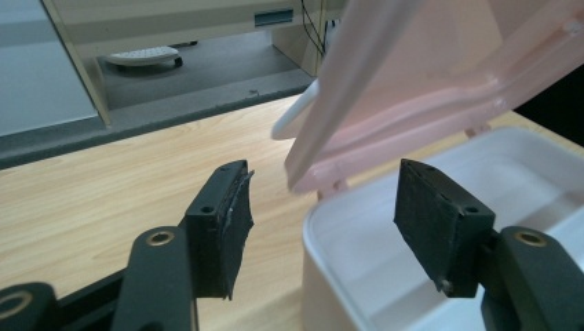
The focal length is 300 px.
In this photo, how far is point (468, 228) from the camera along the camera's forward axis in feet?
0.226

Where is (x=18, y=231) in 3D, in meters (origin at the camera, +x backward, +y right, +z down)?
(-0.311, -0.287, 0.068)

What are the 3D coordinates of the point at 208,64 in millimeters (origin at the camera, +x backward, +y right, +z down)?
(-1863, -522, -634)

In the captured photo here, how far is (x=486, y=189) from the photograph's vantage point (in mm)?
281

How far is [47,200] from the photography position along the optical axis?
34.1 centimetres

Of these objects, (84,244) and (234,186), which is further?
(84,244)

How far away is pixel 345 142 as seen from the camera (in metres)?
0.199

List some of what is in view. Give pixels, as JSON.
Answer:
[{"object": "lid", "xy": [441, 62]}]

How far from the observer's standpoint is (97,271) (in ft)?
0.926

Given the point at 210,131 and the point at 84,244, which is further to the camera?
the point at 210,131

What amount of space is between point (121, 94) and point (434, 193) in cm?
182.4

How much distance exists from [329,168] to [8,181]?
40.3 centimetres

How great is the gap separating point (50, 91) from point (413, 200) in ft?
5.075

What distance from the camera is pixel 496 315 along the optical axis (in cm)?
6.2

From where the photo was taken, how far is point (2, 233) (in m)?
0.308

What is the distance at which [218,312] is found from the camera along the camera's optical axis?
0.260 meters

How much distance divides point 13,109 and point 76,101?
215mm

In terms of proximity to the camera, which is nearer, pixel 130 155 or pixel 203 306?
pixel 203 306
